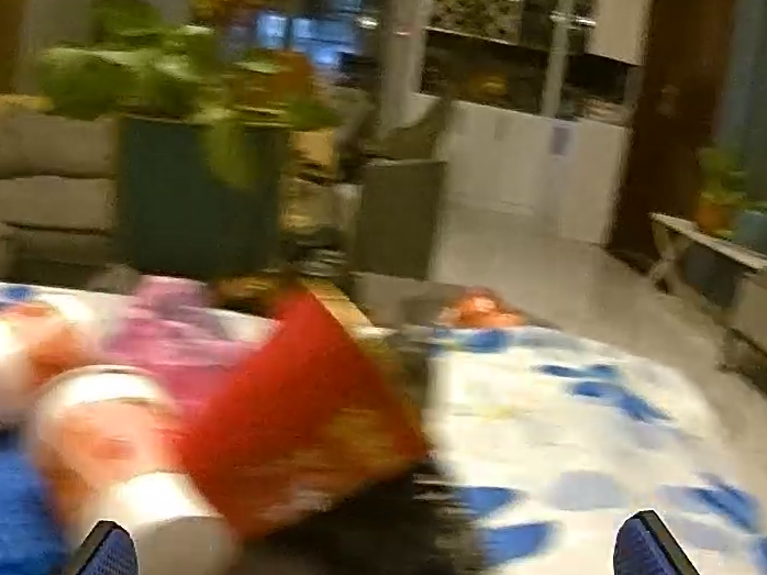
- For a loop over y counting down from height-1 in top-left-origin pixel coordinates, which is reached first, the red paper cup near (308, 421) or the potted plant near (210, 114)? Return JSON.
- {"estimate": "the red paper cup"}
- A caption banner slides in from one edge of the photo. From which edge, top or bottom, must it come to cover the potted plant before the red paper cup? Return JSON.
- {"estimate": "top"}
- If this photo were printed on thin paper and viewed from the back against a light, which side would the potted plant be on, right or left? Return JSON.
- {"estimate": "right"}
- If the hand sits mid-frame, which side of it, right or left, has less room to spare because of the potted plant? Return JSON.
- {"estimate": "left"}
